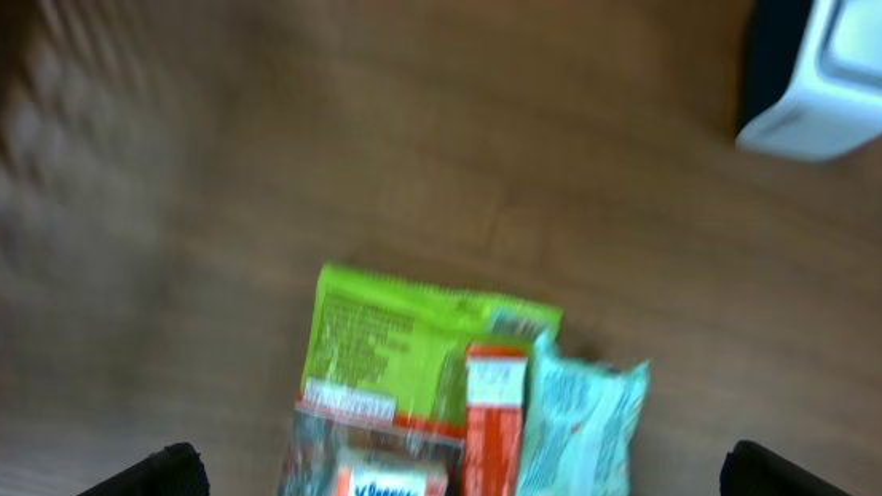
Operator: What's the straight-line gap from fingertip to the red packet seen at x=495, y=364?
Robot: 18.8 centimeters
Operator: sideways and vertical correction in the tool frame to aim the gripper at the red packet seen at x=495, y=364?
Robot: right by 1.6 centimeters, down by 8.9 centimeters
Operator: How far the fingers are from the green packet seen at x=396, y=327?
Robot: 18.7 centimeters
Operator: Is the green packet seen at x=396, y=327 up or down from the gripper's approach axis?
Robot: down
